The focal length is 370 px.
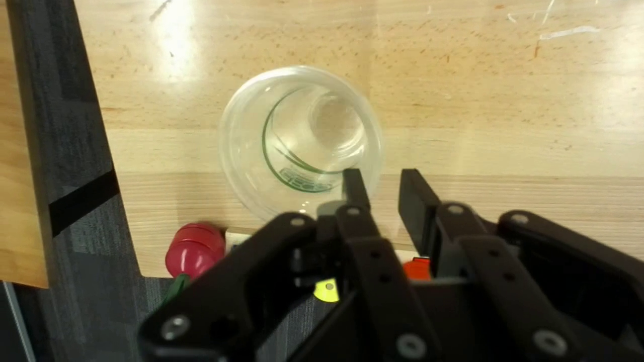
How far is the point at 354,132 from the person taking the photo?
0.321 m

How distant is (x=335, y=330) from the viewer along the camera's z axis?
0.264 feet

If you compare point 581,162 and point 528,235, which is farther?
point 581,162

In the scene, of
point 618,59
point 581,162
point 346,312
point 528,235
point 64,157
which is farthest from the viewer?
point 64,157

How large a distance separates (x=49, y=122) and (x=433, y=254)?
1.562m

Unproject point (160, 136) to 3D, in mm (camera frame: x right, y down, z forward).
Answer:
(-152, -43, 344)

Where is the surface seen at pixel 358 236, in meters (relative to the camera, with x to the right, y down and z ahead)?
(0.011, 0.016, 0.111)

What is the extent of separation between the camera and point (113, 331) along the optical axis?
1.656m

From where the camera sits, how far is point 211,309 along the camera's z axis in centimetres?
8.3

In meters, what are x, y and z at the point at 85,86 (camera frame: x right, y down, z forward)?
(-0.799, -0.322, 1.240)

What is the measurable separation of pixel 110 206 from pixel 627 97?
154.8 centimetres

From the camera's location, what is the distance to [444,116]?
1.028 ft

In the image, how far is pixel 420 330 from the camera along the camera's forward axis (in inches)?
2.74

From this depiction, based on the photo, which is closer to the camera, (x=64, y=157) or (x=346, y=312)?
(x=346, y=312)

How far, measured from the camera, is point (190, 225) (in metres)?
0.358

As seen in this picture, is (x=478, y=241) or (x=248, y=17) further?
(x=248, y=17)

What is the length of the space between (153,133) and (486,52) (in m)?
0.297

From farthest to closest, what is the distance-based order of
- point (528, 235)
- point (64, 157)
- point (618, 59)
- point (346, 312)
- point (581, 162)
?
1. point (64, 157)
2. point (581, 162)
3. point (618, 59)
4. point (528, 235)
5. point (346, 312)

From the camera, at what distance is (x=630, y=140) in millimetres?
307

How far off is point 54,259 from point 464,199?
665 millimetres

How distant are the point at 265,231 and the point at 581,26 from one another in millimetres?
301

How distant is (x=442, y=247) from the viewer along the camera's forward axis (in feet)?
0.404

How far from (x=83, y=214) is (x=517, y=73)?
80.9 centimetres
